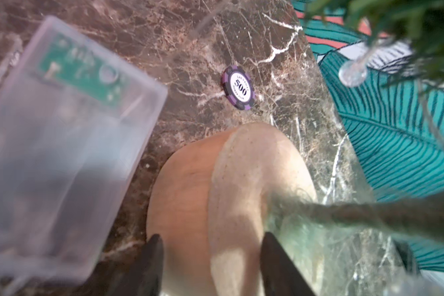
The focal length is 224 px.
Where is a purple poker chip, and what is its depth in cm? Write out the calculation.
Pixel: (238, 91)
Edges: (230, 65), (247, 109)
Size in pixels = √((247 − 230)² + (109 − 65)²) = 47 px
Physical size ≈ 4.0 cm
Depth = focal length × physical size ÷ size in pixels = 224 × 4.0 ÷ 47 = 19.1 cm
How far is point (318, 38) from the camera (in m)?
0.415
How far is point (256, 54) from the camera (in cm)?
24.1
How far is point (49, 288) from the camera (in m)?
0.087
